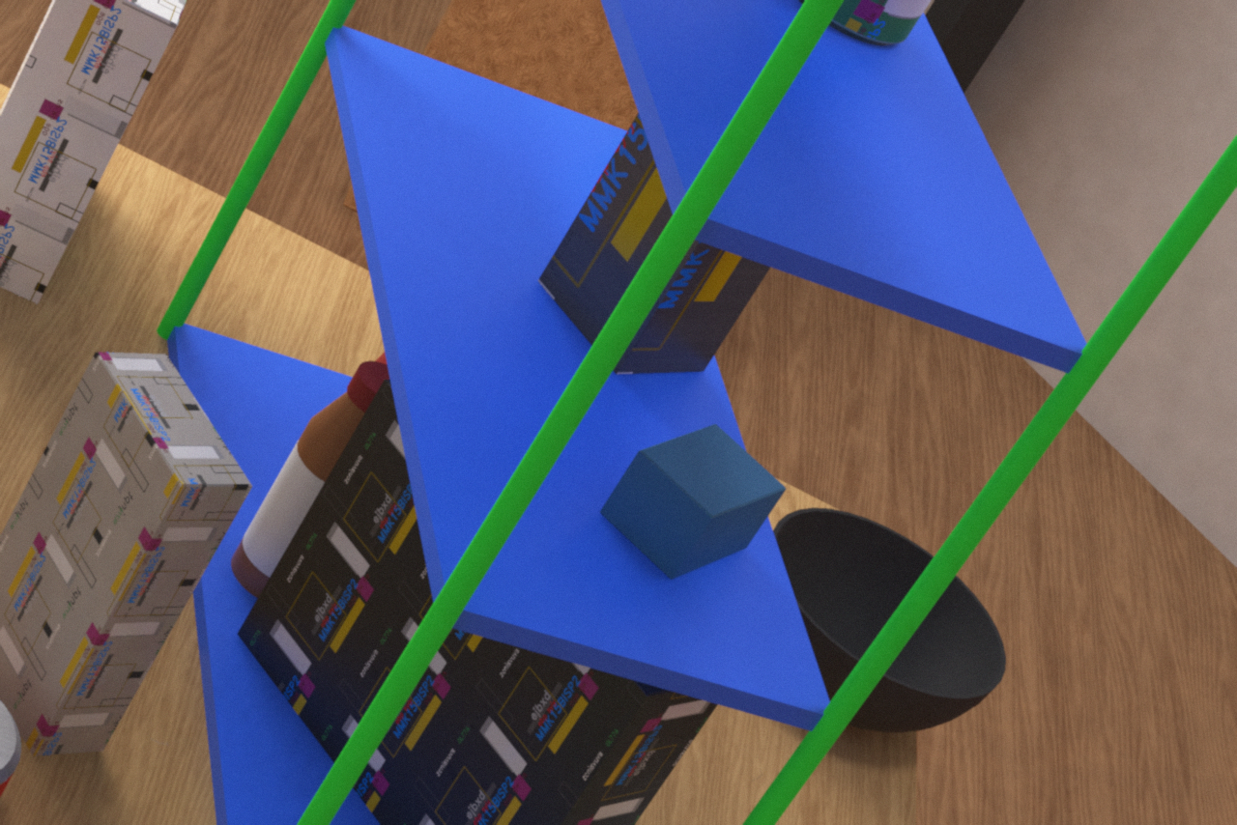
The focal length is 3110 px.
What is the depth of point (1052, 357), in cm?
126.4
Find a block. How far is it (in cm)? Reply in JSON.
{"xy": [692, 500], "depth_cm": 137.5}
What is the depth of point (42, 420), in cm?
164.1
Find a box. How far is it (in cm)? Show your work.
Pixel: (108, 549)
Edge pixels: (16, 724), (189, 389)
Size in the image = √((189 - 16)² + (724 - 389)²) = 377 px
True size ≈ 17.9 cm
Distance = focal length · true size / size in the image = 3110 · 17.9 / 377 = 147.7 cm
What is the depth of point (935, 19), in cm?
449.0
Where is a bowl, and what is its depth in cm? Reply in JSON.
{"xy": [858, 601], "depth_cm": 186.5}
